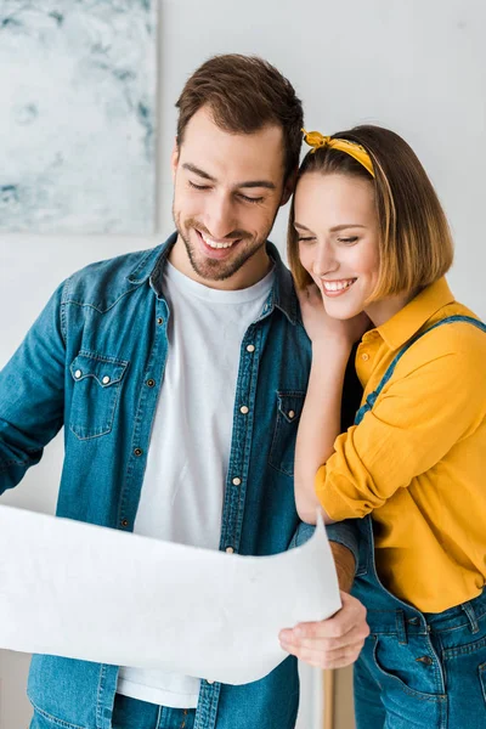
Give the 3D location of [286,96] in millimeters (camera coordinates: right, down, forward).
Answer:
(65, -404, 1274)

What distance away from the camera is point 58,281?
2256mm

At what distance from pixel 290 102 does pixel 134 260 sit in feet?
1.13

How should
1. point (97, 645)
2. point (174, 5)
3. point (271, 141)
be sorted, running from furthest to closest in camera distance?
1. point (174, 5)
2. point (271, 141)
3. point (97, 645)

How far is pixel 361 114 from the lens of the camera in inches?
90.0

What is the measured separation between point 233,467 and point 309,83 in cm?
138

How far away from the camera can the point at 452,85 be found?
2.31 m

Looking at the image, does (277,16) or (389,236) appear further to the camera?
(277,16)

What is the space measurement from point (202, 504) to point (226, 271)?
346mm

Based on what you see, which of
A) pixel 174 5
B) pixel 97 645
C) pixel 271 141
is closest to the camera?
pixel 97 645

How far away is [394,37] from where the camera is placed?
2262 mm

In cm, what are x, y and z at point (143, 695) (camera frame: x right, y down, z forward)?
(-14, 47, 119)

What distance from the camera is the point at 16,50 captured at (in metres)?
2.15

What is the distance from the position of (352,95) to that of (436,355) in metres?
1.38

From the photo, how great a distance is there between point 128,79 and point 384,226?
1283mm

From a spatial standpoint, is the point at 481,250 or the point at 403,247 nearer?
the point at 403,247

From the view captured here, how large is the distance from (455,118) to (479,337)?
1.38 metres

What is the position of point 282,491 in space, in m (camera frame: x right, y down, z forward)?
(0.06, 0.19, 1.27)

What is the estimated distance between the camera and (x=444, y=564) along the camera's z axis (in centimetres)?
116

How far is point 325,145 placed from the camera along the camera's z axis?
3.94ft

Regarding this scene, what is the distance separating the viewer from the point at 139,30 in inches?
85.2

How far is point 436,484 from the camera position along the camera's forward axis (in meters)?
1.15
